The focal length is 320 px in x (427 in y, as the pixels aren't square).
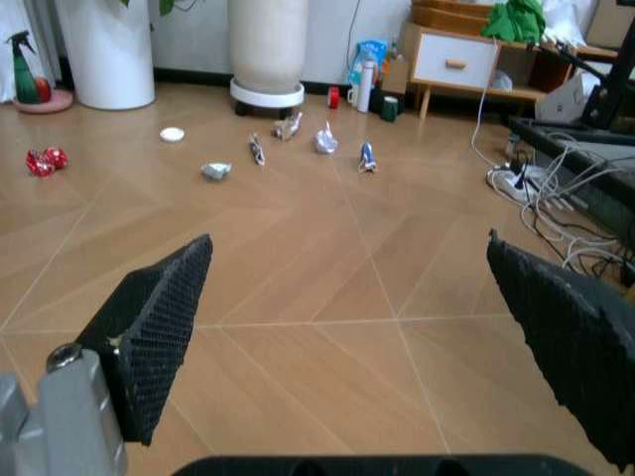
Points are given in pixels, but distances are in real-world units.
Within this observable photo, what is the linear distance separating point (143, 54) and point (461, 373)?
1.70 metres

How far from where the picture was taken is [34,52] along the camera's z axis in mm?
1419

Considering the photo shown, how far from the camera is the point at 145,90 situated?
1599mm

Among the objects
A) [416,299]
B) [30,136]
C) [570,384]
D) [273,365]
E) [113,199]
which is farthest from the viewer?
[30,136]

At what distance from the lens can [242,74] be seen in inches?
62.35

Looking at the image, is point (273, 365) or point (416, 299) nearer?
point (273, 365)

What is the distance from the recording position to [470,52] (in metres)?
1.84

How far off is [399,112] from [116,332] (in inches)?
81.81

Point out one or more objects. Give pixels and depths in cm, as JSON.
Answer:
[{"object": "crushed red can", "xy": [40, 162], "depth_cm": 101.7}]

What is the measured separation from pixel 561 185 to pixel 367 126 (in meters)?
0.92

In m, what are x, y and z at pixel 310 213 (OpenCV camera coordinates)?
(-0.011, -0.062, 1.046)

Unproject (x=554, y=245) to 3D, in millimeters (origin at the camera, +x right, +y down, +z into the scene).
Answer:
(815, 17, 1059)

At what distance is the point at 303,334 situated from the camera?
0.69 meters

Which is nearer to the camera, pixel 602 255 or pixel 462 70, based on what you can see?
pixel 602 255

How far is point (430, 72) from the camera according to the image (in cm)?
187.2

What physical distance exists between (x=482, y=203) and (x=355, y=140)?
629 millimetres

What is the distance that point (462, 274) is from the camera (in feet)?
2.96

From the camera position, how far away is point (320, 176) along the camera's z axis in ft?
4.13
